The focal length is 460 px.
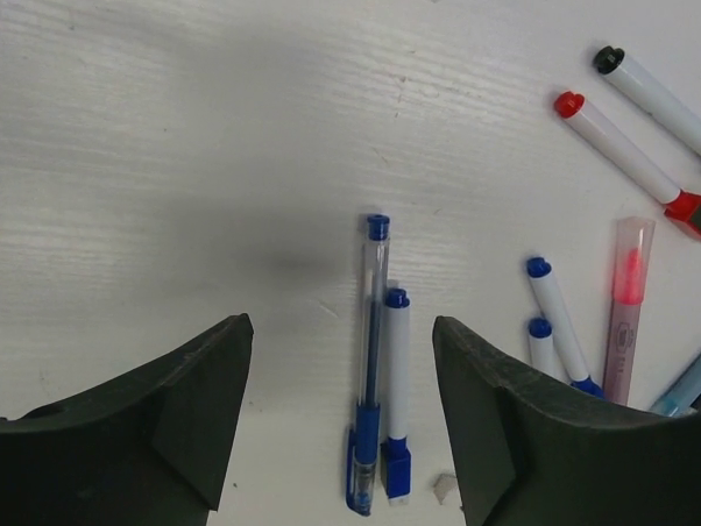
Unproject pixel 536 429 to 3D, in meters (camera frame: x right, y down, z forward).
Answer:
(0.027, 0.024, 0.064)

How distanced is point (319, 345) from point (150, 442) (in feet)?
0.35

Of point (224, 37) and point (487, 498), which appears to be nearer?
point (487, 498)

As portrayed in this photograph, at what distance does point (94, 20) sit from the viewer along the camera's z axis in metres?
0.13

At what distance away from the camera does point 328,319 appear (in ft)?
0.59

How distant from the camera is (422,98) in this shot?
0.514 ft

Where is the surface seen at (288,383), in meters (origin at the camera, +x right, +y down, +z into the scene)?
(-0.026, 0.050, 0.186)

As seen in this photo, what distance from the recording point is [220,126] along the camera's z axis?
14.6 cm

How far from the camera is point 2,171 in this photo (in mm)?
137

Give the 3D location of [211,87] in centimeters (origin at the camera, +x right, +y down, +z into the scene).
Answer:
(-4.3, -5.4, 14.1)

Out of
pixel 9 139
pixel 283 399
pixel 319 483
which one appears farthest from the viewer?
pixel 319 483

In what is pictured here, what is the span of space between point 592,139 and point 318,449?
6.78 inches

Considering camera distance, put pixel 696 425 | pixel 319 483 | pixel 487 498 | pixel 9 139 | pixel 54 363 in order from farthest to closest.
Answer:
pixel 319 483
pixel 54 363
pixel 9 139
pixel 487 498
pixel 696 425

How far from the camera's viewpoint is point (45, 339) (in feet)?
0.52

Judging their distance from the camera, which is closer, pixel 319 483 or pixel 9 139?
pixel 9 139

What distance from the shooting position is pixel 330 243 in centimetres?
16.8

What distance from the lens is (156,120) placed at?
141 mm

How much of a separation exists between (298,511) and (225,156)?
0.549 ft

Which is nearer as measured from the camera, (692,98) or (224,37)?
(224,37)

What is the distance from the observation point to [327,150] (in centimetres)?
15.6

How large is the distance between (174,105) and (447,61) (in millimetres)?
90

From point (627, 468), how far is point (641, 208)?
7.19 inches

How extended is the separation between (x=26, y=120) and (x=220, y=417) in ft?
0.34
